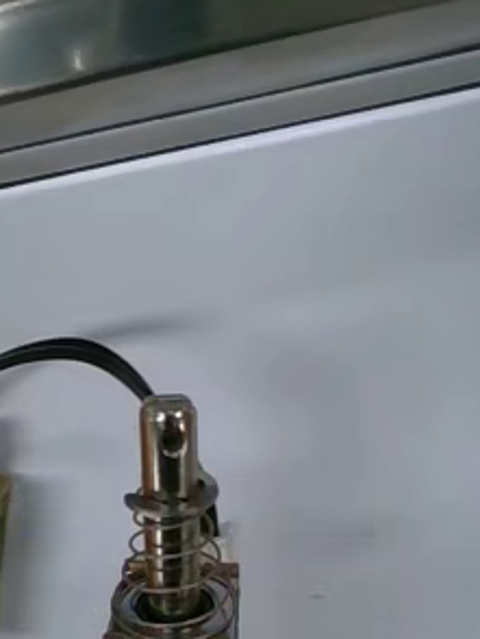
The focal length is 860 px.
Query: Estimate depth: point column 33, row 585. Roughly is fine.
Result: 14 cm
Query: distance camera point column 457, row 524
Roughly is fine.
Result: 15 cm
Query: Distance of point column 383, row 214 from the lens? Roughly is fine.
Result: 14 cm
